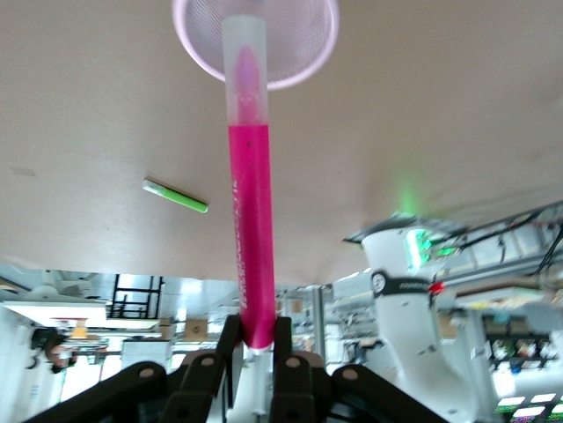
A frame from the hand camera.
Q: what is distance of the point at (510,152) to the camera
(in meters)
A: Approximately 0.479 m
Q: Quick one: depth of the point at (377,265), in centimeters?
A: Approximately 74.8 cm
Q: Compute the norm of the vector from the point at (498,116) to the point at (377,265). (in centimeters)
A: Approximately 41.5 cm
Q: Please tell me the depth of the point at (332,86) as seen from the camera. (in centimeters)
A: Approximately 36.0 cm
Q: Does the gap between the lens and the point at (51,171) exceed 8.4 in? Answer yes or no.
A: Yes
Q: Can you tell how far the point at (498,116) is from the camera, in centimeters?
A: Approximately 40.8 cm
